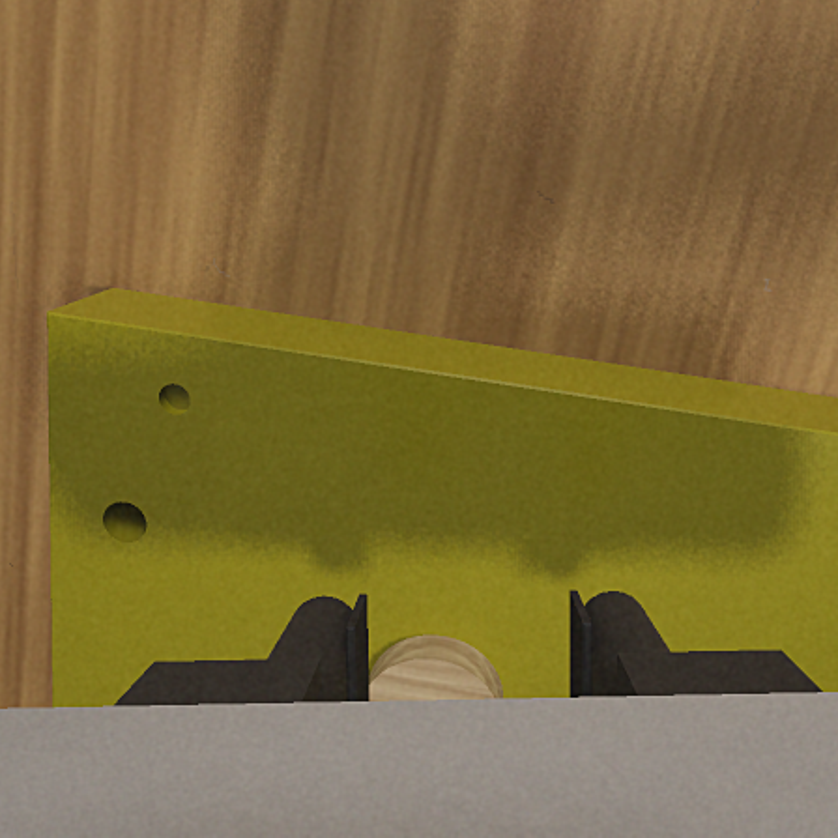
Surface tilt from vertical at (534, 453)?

90 degrees.

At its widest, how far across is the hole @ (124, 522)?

1cm.

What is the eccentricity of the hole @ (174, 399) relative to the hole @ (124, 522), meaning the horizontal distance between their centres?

3cm.

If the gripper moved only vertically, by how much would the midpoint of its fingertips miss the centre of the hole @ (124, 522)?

8cm.

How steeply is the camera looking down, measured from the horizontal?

70 degrees.

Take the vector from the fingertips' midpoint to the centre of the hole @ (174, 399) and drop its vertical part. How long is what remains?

7cm.

